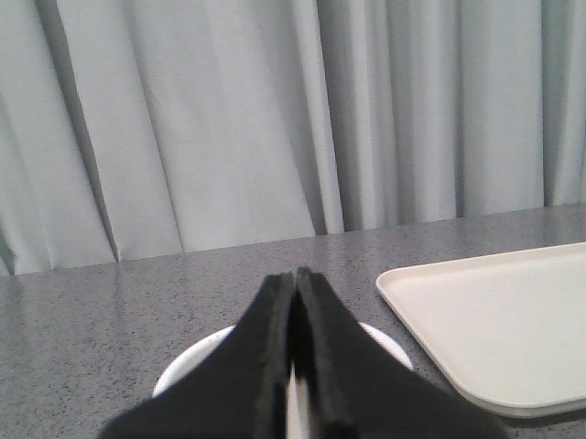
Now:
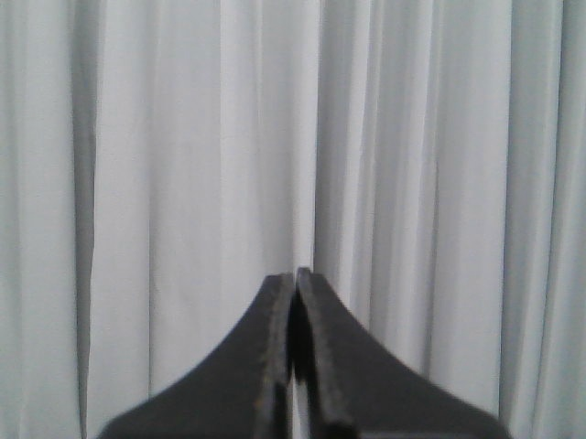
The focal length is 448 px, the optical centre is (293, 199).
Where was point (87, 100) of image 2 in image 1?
out of view
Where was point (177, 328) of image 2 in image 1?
[185, 133]
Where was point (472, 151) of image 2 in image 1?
out of view
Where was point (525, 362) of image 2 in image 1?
[570, 116]
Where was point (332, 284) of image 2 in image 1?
[347, 63]
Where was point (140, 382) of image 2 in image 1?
[159, 190]
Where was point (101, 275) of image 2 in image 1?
[86, 78]
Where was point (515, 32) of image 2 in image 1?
out of view
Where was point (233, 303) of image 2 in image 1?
[238, 94]
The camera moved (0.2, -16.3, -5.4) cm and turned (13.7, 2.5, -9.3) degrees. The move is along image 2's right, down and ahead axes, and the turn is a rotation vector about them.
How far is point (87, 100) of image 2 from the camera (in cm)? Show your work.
In image 1: out of view, so can't triangulate
Depth by eye ≈ 65.7 cm
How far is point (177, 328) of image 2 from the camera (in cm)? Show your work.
In image 1: (185, 133)
Lens distortion: small
With the camera's turn undone = (185, 133) rotated by (-13.7, -2.5, 9.3) degrees = (169, 222)
Shift in y = 222 - 328 = -106 px
Pixels from centre = 222 - 199 = 23 px
Depth = (focal length * move down - pixels from centre * move ahead) / shift = (448 * (-16.3) - 23 * (-5.4)) / (-106) = (-7302.4 - (-124.2)) / (-106) = -7178.2 / (-106) = 67.7 cm
